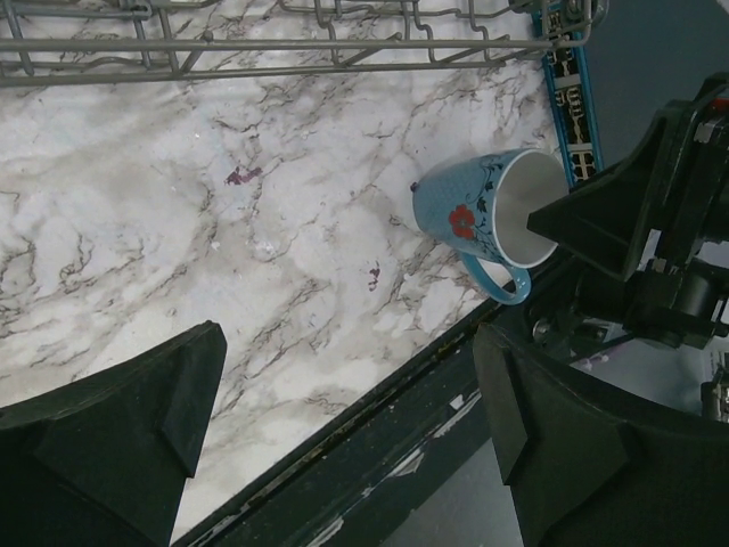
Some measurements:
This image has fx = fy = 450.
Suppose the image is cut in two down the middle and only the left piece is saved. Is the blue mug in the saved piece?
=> no
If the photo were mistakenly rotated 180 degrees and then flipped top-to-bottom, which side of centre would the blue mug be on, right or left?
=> left
